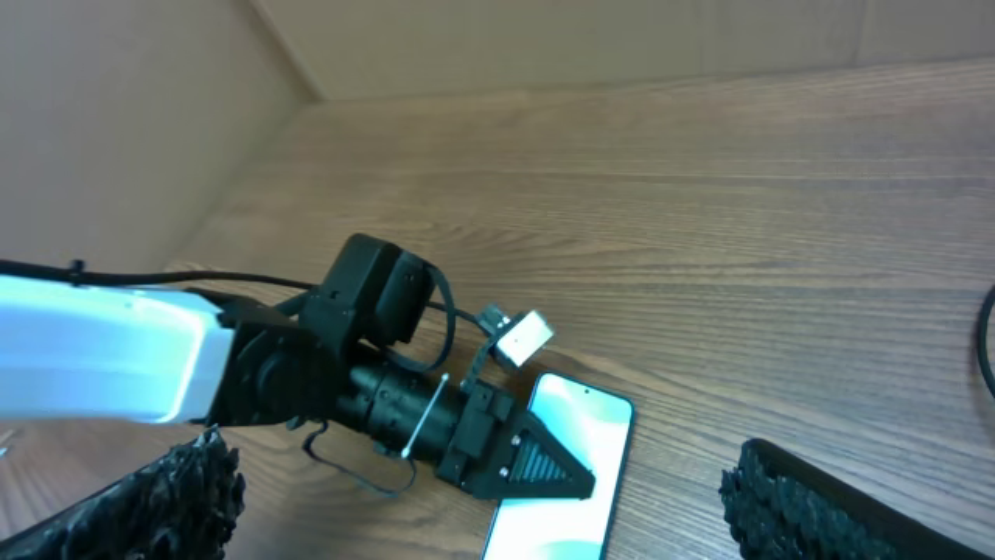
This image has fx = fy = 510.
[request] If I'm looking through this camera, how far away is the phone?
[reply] 34.7 centimeters
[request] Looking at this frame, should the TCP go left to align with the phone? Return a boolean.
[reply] false
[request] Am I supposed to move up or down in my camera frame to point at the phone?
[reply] down
